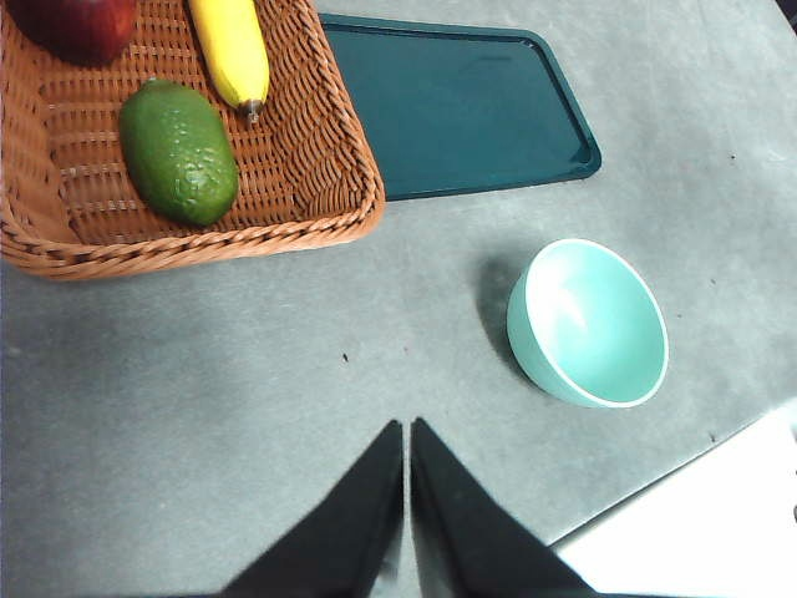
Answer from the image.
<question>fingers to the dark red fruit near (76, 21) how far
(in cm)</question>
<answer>30.6</answer>
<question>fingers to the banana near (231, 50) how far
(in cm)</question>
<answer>30.6</answer>
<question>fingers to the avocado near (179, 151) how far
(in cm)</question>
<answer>22.6</answer>
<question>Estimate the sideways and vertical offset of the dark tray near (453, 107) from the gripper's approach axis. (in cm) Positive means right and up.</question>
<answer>3.8, 5.6</answer>
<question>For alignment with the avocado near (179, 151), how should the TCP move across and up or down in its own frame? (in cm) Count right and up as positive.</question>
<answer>-11.6, 4.1</answer>
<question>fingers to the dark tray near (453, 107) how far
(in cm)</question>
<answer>40.7</answer>
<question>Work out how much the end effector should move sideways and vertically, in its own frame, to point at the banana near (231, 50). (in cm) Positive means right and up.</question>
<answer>-10.8, 9.2</answer>
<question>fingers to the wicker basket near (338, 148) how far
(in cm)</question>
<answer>25.7</answer>
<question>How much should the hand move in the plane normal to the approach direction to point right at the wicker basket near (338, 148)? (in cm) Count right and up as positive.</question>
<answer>-4.4, 3.7</answer>
